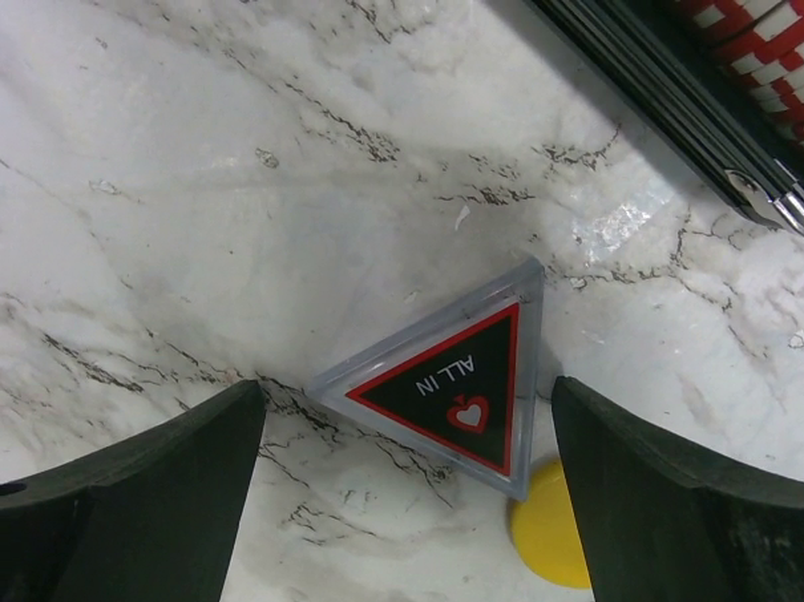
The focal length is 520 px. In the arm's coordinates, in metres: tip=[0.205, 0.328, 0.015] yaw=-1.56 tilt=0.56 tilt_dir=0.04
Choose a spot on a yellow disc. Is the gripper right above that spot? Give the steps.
Yellow disc: pixel (545, 532)
Going straight down, the gripper lands at: (407, 390)
Offset right in the image ~ 0.042 m
Offset up in the image ~ -0.050 m
Image right, in the arm's axes = (cos(yaw), sin(yaw)) = (cos(-1.56), sin(-1.56)) = (0.011, -1.000)
Image up, in the arm's axes = (-sin(yaw), cos(yaw)) = (1.000, 0.011)
Move = offset right * image right + offset up * image up = 0.042 * (0.011, -1.000) + (-0.050) * (1.000, 0.011) = (-0.050, -0.043) m
Goal = tip + move = (0.205, 0.328) + (-0.050, -0.043) = (0.155, 0.285) m
Length of the move = sqrt((-0.050)**2 + (-0.043)**2) = 0.066 m
Lined up (within 0.02 m)? 0.066 >= 0.02, so no
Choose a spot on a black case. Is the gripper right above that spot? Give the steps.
Black case: pixel (654, 60)
Going straight down, the gripper lands at: (407, 390)
Offset right in the image ~ 0.048 m
Offset up in the image ~ 0.080 m
Image right, in the arm's axes = (cos(yaw), sin(yaw)) = (cos(-1.56), sin(-1.56)) = (0.011, -1.000)
Image up, in the arm's axes = (-sin(yaw), cos(yaw)) = (1.000, 0.011)
Move = offset right * image right + offset up * image up = 0.048 * (0.011, -1.000) + 0.080 * (1.000, 0.011) = (0.081, -0.047) m
Goal = tip + move = (0.205, 0.328) + (0.081, -0.047) = (0.286, 0.281) m
Length of the move = sqrt(0.081**2 + (-0.047)**2) = 0.094 m
Lined up (within 0.02 m)? 0.094 >= 0.02, so no
